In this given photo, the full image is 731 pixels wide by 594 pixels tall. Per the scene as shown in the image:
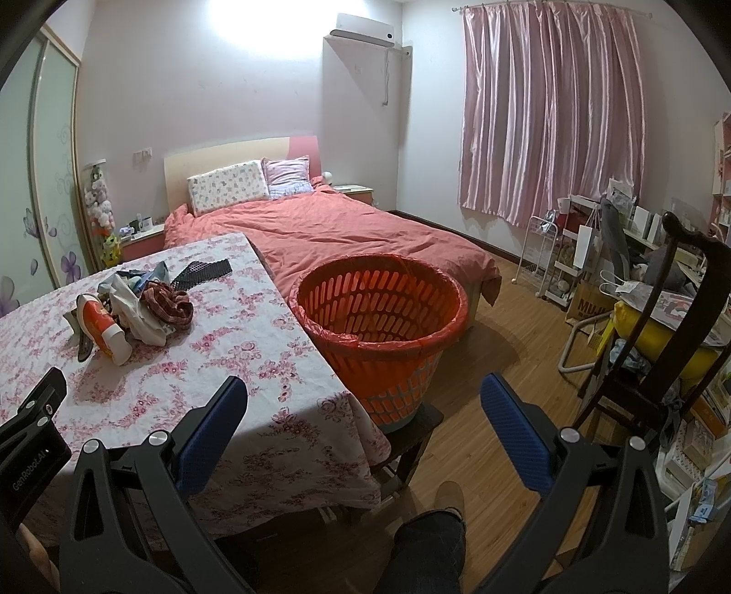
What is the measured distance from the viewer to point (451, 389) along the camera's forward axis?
1.134 meters

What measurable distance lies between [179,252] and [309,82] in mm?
2530

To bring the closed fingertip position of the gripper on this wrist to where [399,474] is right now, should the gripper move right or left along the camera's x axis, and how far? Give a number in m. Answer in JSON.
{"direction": "right", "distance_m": 0.099}

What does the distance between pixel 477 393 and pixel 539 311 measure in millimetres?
932

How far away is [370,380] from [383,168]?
10.358 ft

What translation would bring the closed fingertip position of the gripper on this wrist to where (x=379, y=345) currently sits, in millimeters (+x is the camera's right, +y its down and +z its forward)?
(15, 18, 189)

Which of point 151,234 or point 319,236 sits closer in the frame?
point 319,236

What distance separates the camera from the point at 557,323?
4.995ft

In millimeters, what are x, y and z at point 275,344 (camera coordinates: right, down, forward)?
(-101, 53, 305)

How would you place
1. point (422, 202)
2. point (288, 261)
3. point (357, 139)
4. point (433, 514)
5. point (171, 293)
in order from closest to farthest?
point (171, 293) → point (433, 514) → point (288, 261) → point (357, 139) → point (422, 202)

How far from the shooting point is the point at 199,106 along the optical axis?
1.682 meters

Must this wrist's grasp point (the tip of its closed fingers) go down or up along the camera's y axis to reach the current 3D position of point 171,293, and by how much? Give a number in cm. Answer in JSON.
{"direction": "up", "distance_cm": 4.2}

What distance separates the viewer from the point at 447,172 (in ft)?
8.746

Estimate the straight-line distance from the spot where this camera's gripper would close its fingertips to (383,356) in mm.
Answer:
191

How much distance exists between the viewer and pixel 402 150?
9.913ft

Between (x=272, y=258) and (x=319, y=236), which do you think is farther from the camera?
(x=319, y=236)

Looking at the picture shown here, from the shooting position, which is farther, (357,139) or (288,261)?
(357,139)

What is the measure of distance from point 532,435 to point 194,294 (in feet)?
1.509

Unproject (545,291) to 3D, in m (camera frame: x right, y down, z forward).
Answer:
(1.332, -0.042, 1.791)

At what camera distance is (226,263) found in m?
0.485

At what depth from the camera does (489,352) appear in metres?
1.333

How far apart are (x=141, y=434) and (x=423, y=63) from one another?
3.590 m

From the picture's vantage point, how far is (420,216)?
315.3 centimetres

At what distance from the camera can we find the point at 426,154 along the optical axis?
9.191ft

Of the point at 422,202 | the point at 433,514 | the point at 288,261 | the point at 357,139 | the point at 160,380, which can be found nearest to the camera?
the point at 160,380

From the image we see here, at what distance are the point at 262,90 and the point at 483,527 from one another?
10.483 ft

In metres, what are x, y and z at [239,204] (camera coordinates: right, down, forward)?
(-1.004, -0.736, 2.009)
